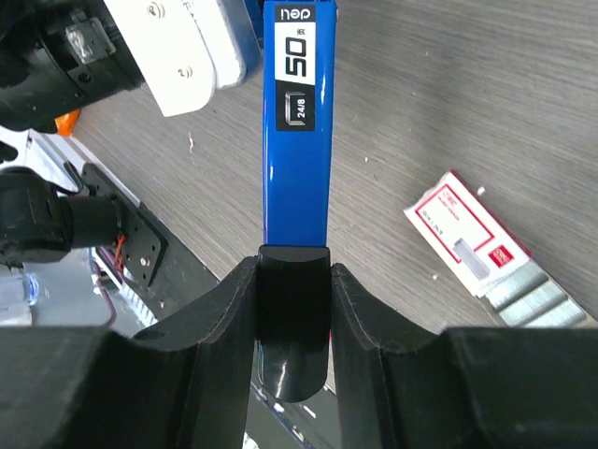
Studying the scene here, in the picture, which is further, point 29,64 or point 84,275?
point 84,275

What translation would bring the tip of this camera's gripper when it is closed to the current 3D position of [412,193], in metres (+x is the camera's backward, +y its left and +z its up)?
(-0.098, -0.079, 0.039)

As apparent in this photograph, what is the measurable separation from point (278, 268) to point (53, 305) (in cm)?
63.0

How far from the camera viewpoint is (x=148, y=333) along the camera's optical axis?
0.07 meters

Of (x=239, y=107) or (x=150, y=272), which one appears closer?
(x=239, y=107)

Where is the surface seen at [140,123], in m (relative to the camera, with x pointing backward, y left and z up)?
(-0.427, 0.188, 0.118)

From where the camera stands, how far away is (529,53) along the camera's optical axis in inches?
8.04

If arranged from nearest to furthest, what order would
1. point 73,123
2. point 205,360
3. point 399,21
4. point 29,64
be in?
point 205,360 → point 29,64 → point 399,21 → point 73,123

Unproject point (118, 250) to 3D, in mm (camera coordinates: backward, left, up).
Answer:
(-448, 224, -32)

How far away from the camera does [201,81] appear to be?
128 millimetres

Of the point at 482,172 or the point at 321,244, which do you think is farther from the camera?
the point at 482,172

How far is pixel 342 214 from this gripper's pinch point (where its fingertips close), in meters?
0.14

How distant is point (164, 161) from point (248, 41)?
305mm

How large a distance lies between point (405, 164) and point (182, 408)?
0.725ft

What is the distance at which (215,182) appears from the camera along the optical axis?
1.175 ft

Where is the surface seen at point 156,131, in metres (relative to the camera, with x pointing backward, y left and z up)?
(-0.410, 0.162, 0.104)

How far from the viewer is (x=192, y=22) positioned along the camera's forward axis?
0.375ft

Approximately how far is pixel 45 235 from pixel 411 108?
35.4cm

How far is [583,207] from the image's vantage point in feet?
0.64

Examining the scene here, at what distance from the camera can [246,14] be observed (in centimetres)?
12.7

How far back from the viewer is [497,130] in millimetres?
215

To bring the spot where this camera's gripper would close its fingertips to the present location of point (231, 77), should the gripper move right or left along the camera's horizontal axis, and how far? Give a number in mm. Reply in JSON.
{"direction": "left", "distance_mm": 22}

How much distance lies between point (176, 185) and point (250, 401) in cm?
23.2

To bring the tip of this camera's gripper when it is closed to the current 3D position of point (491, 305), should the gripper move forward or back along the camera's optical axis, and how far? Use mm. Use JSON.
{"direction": "forward", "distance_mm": 67}

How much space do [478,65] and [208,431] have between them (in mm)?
237

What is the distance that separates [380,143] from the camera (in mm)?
258

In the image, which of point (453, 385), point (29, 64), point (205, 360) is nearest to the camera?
point (453, 385)
